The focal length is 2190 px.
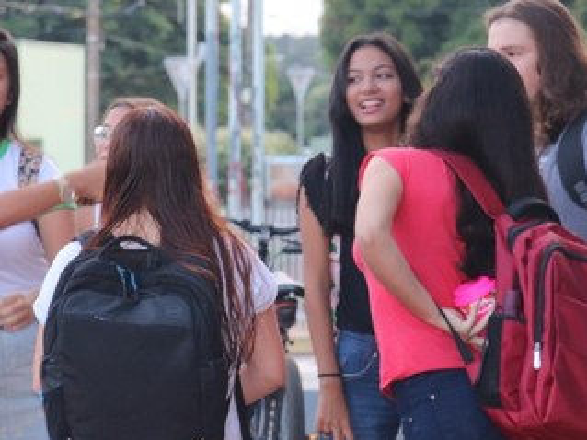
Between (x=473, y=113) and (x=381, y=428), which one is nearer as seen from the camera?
(x=473, y=113)

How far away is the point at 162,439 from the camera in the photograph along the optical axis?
14.4 ft

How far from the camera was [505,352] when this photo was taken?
183 inches

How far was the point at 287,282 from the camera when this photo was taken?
8.97 metres

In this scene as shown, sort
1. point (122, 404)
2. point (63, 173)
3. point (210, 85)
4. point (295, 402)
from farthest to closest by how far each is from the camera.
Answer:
1. point (210, 85)
2. point (295, 402)
3. point (63, 173)
4. point (122, 404)

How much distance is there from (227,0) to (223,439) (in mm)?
72210

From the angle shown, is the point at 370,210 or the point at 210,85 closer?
the point at 370,210

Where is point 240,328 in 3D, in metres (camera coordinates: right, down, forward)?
(-0.11, 0.23, 4.64)

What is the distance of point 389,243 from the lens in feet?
15.8

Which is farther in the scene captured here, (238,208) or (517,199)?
(238,208)

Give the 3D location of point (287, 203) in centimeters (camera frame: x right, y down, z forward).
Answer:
(-11, -32, 4248)

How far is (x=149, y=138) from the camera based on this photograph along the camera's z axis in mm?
4639

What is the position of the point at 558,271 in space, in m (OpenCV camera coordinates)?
(0.55, 0.11, 4.58)

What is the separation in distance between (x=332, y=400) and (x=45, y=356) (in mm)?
1917

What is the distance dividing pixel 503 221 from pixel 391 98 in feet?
5.88

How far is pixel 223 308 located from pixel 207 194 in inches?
10.8

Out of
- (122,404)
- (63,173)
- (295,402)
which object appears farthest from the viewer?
(295,402)

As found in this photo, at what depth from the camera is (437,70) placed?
5041mm

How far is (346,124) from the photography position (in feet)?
21.5

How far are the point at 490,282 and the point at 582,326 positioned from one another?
306 millimetres

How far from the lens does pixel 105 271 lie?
14.7 feet

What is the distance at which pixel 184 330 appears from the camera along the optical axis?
441 centimetres

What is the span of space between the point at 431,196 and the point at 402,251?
0.14m
